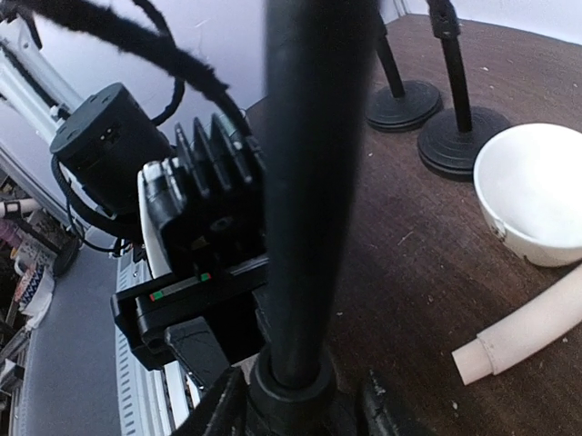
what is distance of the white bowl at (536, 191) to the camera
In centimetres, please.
around 20.1 cm

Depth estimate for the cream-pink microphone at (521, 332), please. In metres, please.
around 0.144 m

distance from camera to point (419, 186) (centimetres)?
around 29.1 cm

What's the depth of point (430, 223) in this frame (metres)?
around 0.259 m

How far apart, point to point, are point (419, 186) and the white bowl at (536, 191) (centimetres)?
around 11.7 cm

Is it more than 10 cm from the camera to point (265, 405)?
no

